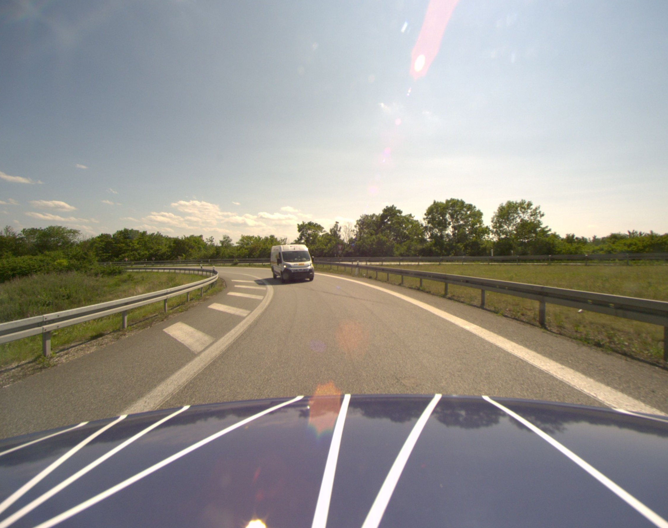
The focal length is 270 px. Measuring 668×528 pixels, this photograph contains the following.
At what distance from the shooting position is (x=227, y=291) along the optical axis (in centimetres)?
1557

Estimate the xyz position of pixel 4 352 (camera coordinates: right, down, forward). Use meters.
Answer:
(-5.02, 1.35, 4.42)

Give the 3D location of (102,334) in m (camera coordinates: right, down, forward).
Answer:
(-5.89, 1.80, 7.22)

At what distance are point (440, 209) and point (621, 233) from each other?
26.4 metres

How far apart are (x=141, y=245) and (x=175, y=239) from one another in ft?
45.4

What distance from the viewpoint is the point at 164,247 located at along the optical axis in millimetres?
78698

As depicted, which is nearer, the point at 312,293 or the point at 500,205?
the point at 312,293

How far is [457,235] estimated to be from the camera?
115ft

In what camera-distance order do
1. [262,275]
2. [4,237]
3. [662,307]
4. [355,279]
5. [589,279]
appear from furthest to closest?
[4,237] → [262,275] → [355,279] → [589,279] → [662,307]

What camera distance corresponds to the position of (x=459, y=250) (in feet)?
109

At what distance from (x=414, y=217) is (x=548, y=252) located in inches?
940

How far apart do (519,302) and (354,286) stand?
9.00 metres

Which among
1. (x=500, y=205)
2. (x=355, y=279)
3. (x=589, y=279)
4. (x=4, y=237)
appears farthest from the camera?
(x=4, y=237)

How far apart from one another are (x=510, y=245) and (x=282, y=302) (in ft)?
96.8

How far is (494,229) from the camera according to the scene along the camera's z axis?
33.0m

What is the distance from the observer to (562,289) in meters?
9.67

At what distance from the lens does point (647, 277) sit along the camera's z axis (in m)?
11.0

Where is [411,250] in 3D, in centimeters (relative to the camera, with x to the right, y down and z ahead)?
(1123, -189, 3789)

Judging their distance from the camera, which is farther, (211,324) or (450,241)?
(450,241)

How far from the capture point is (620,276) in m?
11.7

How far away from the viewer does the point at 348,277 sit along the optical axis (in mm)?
19041

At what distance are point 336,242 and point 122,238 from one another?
69.9 metres
